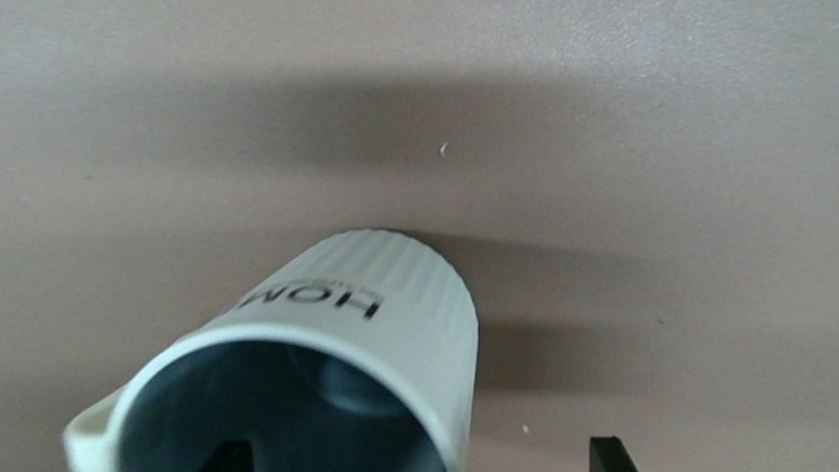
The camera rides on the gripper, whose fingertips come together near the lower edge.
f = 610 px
Query: From the jaws, how far left or right is the cup at pixel [370, 320]? Use centimetres.
Result: Left 1.2 cm.
Query: Estimate the vertical offset, in the gripper frame, from the end-effector axis to the cup at pixel [370, 320]. Use centimetres.
Result: Up 3.9 cm.
